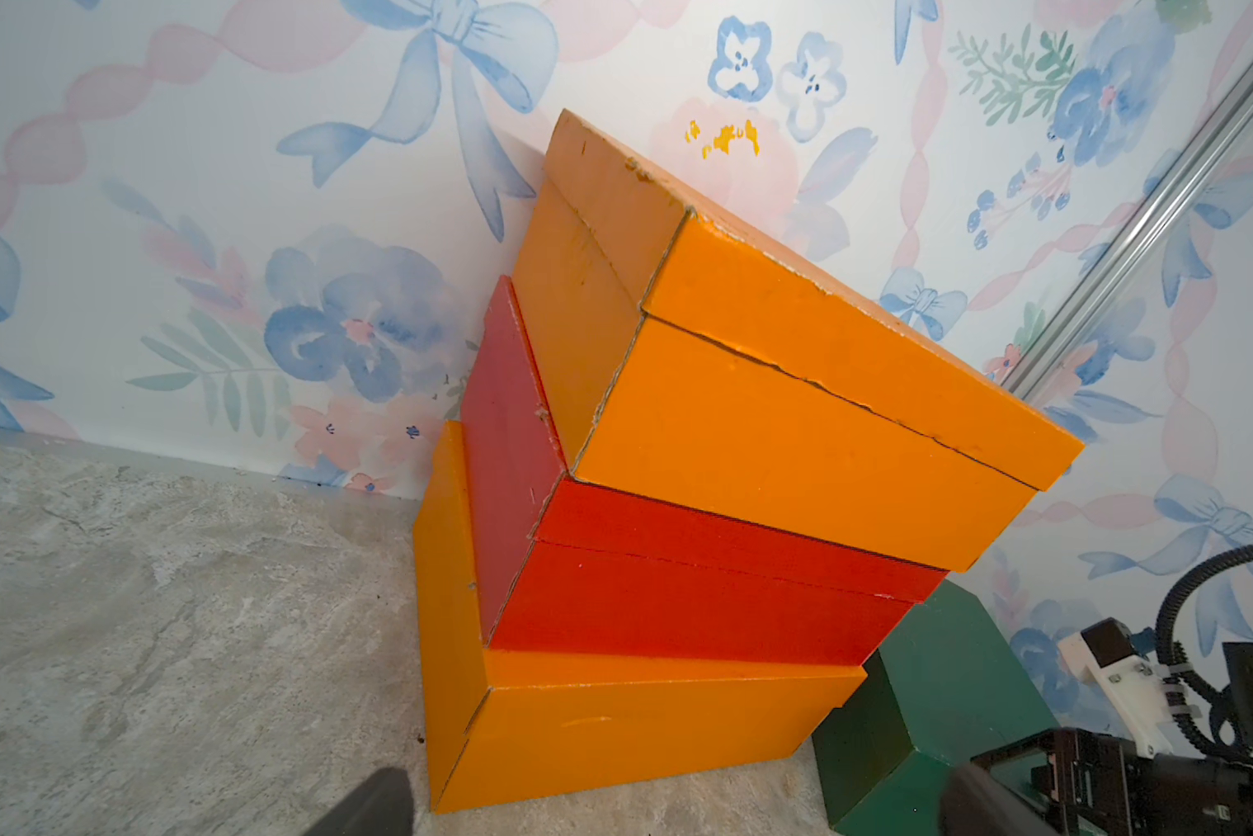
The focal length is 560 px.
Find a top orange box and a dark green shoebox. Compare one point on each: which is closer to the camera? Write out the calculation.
Top orange box: pixel (744, 396), depth ≈ 25.3 cm
Dark green shoebox: pixel (948, 699), depth ≈ 50.2 cm
Comparison: 25.3 < 50.2
Closer to the camera: top orange box
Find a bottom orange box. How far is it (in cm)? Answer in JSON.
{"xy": [540, 723], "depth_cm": 32.4}
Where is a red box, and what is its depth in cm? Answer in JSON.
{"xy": [606, 572], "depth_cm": 29.9}
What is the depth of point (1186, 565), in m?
0.638
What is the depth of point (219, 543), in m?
0.403
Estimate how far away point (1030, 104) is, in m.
0.580
